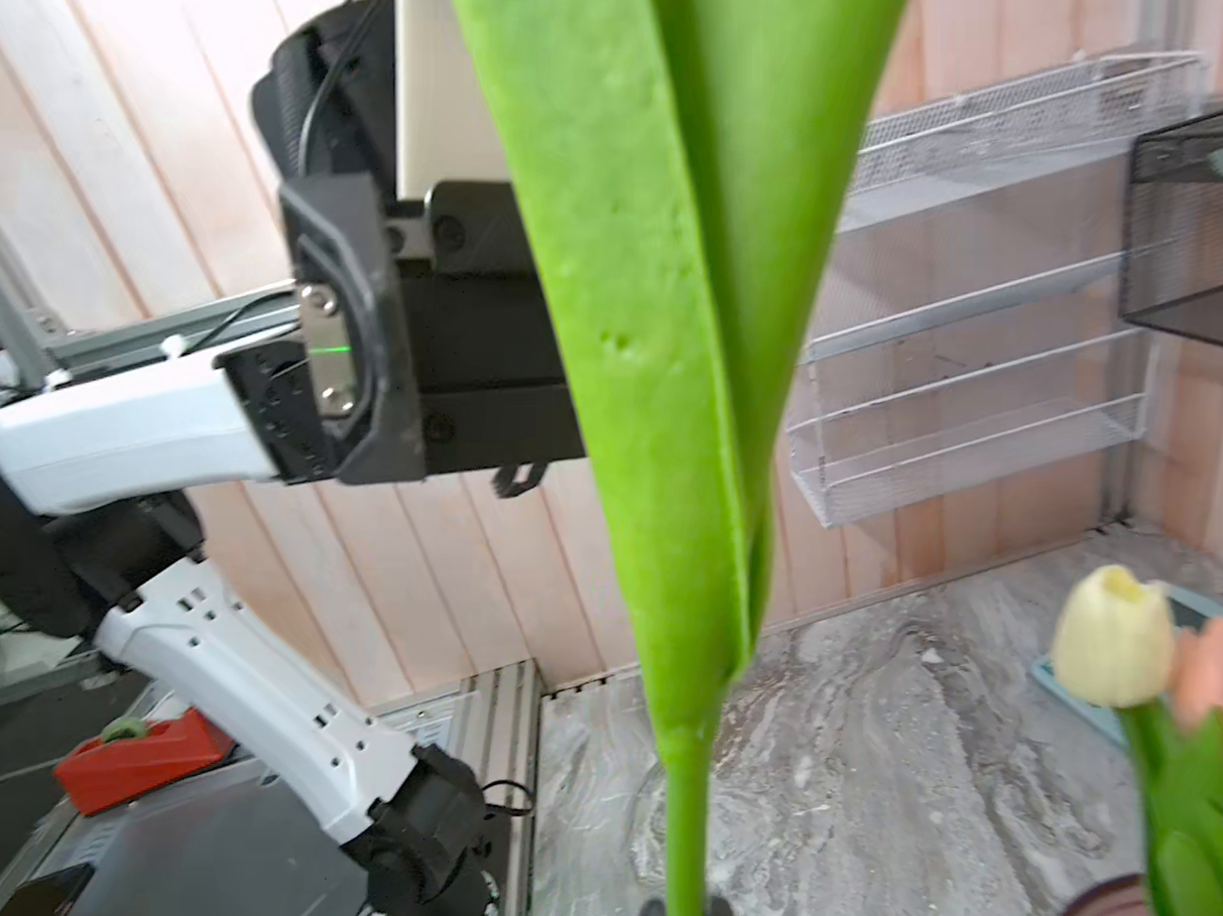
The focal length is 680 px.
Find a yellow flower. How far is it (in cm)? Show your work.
Pixel: (1116, 626)
Edge pixels: (1096, 703), (1137, 580)
Size in the image = √((1137 − 1096)² + (703 − 580)²) = 130 px
Actual size ≈ 4.0 cm
Distance = focal length × actual size / size in the image = 680 × 4.0 / 130 = 20.9 cm
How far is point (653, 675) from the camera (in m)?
0.073
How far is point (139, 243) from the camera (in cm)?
59.3
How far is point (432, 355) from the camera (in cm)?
15.5
